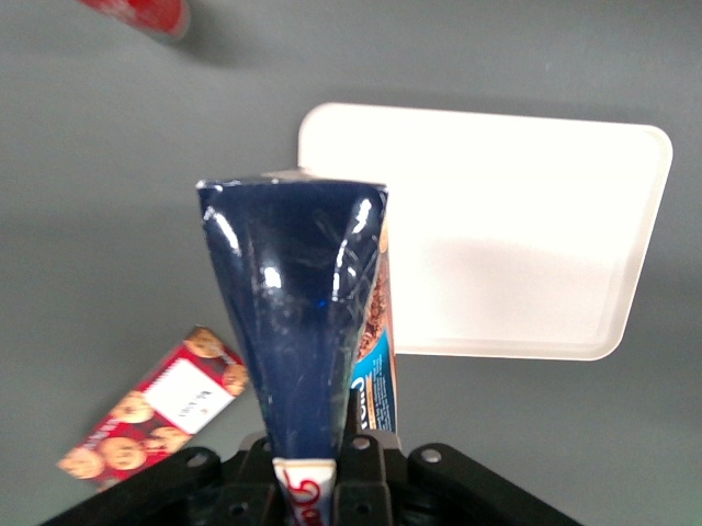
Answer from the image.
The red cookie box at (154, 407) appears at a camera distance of 14.1 in.
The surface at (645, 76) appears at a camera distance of 11.5 in.
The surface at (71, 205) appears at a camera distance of 12.9 in.
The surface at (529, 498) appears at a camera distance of 3.6 in.
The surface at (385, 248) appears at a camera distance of 5.6 in.
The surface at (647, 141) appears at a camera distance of 12.0 in.
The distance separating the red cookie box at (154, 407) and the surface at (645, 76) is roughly 17.8 in.
